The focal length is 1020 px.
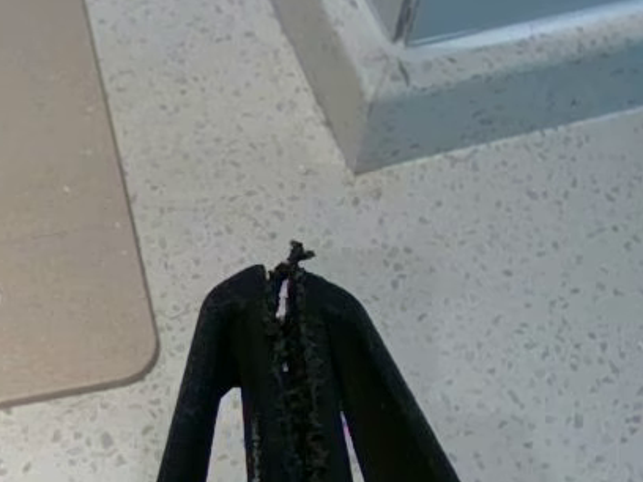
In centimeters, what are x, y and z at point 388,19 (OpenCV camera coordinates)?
(2.3, -8.4, 40.7)

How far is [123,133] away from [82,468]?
154 mm

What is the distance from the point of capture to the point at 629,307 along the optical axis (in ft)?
1.400

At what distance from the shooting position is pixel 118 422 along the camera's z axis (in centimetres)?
36.7

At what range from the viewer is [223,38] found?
1.559 ft

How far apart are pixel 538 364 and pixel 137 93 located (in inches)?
8.07

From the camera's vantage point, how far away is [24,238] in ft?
1.315

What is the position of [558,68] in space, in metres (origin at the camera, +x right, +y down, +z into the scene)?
(0.092, -0.068, 0.433)

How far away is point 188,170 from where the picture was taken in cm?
43.4

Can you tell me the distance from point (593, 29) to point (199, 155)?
0.165m

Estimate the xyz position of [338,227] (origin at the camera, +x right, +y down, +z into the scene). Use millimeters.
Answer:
(5, -5, 429)

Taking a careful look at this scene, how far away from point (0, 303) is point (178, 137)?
10.9 centimetres

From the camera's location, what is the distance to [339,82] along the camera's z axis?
43.3 cm

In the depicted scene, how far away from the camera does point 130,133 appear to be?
1.445 ft

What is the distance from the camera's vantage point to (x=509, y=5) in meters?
0.409

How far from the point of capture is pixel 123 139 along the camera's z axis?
438 mm

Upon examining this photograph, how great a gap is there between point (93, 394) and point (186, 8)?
199 mm

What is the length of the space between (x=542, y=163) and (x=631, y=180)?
0.124 ft
